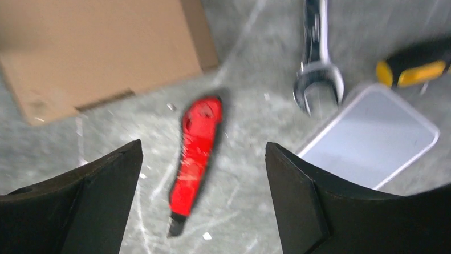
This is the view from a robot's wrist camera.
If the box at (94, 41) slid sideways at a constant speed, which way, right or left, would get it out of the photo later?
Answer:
Right
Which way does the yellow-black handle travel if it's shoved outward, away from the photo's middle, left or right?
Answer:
Right
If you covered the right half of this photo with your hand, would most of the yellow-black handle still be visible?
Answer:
No
